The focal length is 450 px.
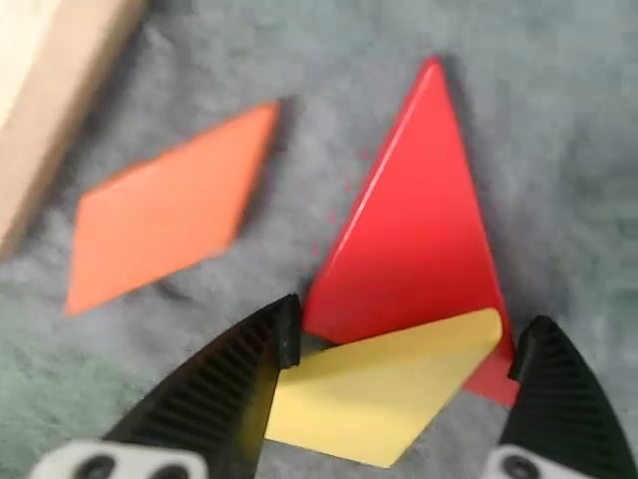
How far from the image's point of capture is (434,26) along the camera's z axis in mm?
94

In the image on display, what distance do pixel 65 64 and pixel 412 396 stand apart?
0.110 metres

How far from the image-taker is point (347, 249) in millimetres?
113

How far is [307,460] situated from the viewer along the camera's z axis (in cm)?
15.8

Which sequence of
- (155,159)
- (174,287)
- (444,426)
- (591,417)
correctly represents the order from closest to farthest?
(591,417), (155,159), (174,287), (444,426)

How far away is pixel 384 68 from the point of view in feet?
0.322

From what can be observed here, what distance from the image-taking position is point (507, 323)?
119 mm

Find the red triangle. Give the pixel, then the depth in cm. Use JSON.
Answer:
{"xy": [419, 230], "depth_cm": 11.0}

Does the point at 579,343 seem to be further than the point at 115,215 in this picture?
Yes

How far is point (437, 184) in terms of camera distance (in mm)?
104

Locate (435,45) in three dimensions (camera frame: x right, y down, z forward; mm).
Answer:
(25, -39, 95)

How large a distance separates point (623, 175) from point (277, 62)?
0.275 ft

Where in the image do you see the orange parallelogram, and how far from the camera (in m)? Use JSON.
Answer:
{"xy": [164, 221], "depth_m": 0.108}

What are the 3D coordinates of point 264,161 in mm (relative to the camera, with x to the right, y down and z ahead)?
(-12, -18, 109)

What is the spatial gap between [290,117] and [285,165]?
0.012 metres

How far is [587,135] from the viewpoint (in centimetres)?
10.2

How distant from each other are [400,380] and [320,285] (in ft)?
0.102

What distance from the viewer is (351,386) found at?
0.118m

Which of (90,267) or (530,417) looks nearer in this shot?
(530,417)
